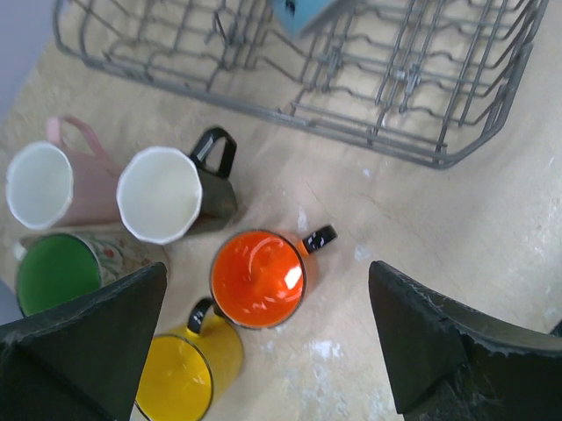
(1) Say whether the arm needs to shift left or right to align with the rack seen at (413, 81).
Solution: right
(2) Say whether the arm needs to shift left or right to align with the yellow mug seen at (188, 390).
Solution: left
(3) Say whether the arm needs to shift left or right to align with the orange mug seen at (264, 271).
Solution: left
(4) Is the rack still farther away than 100mm along the line the tool tip is pointing? Write 1 for yes and 0 for no.
Solution: 1
